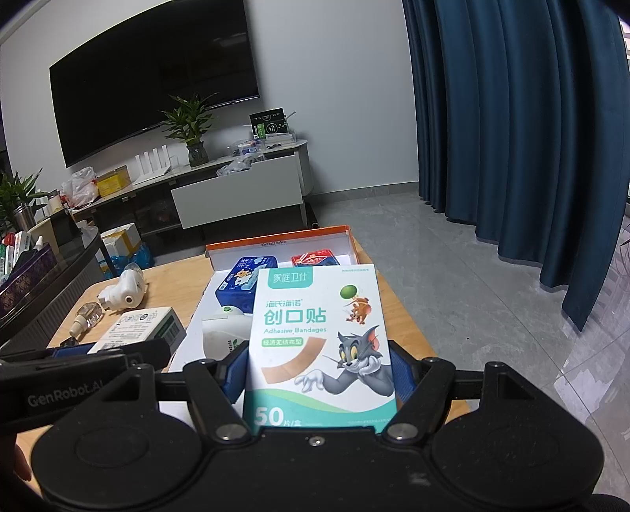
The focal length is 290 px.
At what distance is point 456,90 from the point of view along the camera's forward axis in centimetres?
102.5

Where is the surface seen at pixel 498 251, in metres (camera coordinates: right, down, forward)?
(0.751, -0.110, 1.061)

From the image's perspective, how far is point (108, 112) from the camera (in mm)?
1226

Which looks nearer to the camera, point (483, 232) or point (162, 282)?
point (162, 282)

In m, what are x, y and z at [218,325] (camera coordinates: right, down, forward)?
(-0.096, 0.045, 0.266)

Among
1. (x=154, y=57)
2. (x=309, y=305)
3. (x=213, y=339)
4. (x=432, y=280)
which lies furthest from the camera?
(x=154, y=57)

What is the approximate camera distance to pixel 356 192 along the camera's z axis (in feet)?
5.920

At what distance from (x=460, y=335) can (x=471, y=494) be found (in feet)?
2.744

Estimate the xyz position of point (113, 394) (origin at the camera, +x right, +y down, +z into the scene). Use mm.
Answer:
(-60, 34, 65)

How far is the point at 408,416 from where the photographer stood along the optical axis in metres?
0.062

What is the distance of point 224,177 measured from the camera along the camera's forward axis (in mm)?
1202

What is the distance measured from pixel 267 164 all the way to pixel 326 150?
58.1cm

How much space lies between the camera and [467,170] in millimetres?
1214

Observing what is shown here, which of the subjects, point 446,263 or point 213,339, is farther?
point 446,263

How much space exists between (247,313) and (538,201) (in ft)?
3.510

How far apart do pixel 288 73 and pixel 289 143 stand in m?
0.479

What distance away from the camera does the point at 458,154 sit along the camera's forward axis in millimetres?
1195

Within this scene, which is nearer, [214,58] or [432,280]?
[432,280]

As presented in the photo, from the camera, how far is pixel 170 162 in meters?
1.502

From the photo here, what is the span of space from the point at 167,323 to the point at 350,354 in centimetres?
12.2

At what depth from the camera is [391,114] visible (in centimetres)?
152.7

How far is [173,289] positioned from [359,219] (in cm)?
126.0

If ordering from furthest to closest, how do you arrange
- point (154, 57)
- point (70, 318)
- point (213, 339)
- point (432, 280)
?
point (154, 57)
point (432, 280)
point (70, 318)
point (213, 339)
